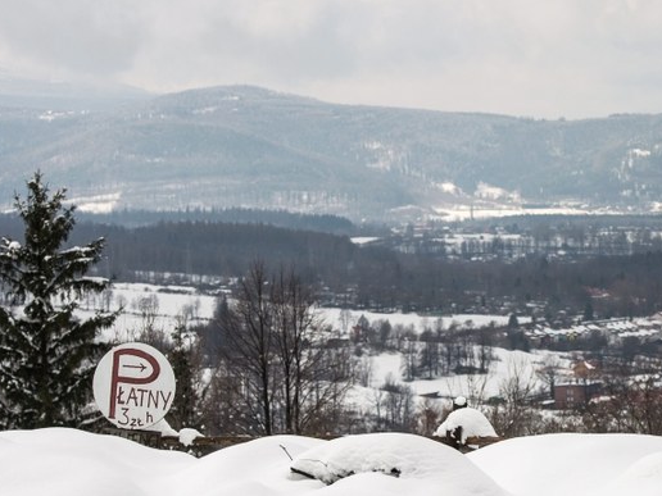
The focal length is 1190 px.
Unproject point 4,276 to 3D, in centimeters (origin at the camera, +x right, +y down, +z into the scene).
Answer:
(-780, 68, 2810)

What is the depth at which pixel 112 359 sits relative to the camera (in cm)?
1517

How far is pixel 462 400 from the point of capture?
1570cm

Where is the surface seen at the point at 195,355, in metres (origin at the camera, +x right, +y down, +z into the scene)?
(-5.24, 4.18, 46.11)

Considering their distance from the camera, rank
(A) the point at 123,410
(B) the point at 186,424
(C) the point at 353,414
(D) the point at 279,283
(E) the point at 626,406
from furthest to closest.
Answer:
(C) the point at 353,414, (E) the point at 626,406, (D) the point at 279,283, (B) the point at 186,424, (A) the point at 123,410

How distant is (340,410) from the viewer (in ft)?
168

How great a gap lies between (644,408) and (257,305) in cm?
1573

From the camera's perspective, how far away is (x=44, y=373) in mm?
26971

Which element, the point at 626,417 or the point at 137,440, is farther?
the point at 626,417

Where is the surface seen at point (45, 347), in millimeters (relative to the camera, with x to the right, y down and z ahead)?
(-6593, 2317, 27235)

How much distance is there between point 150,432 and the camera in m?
15.6

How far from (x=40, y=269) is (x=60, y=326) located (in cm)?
174

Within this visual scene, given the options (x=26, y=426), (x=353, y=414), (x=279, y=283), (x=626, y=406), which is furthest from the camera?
(x=353, y=414)

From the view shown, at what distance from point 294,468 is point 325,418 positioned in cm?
3208

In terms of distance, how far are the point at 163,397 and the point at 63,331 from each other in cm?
1278

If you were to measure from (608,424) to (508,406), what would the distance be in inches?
170

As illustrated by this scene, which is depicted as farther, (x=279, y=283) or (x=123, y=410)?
(x=279, y=283)

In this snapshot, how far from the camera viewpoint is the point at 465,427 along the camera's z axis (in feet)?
50.4

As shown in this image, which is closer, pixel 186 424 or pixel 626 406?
pixel 186 424

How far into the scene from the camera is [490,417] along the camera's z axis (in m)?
45.3

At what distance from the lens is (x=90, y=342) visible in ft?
89.9

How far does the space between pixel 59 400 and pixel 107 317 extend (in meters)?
2.63

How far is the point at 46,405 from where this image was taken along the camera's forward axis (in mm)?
26283
